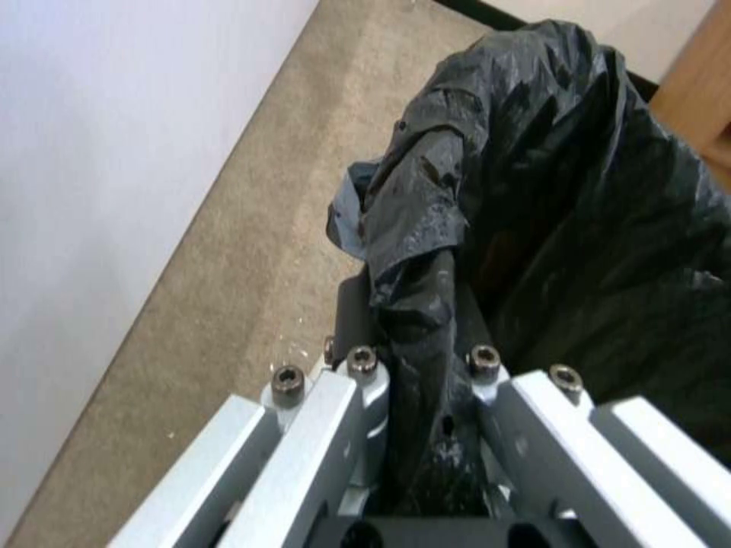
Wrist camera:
depth reading for pixel column 419, row 184 = 11 cm
pixel column 335, row 265 camera distance = 61 cm
range to pixel column 391, row 200 = 12 cm
d(pixel column 335, row 265, pixel column 405, row 59) = 60 cm
depth reading for pixel column 448, row 407 = 9 cm
nearest pick (pixel column 249, row 265, pixel column 119, row 355) = Pixel column 119, row 355
